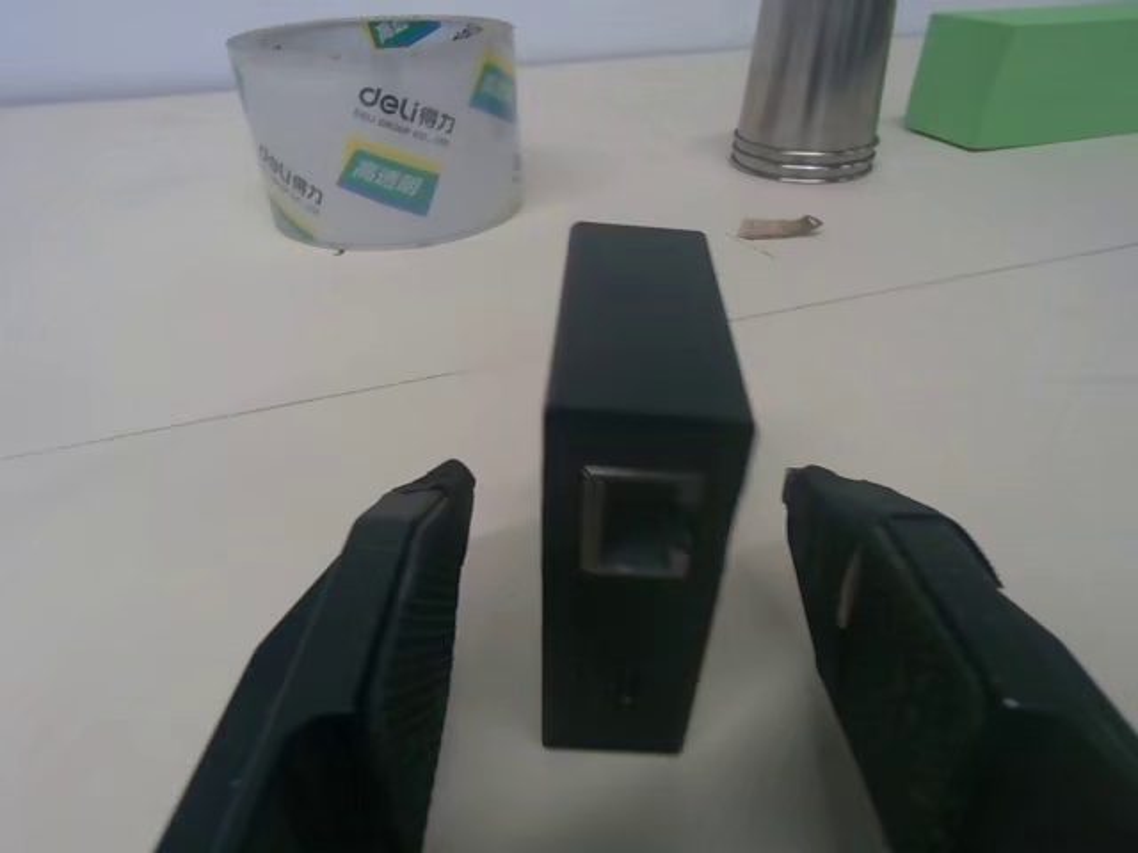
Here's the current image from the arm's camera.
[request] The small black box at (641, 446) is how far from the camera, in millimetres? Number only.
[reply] 69
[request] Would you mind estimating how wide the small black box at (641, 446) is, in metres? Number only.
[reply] 0.020
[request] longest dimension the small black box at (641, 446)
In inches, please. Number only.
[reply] 2.9
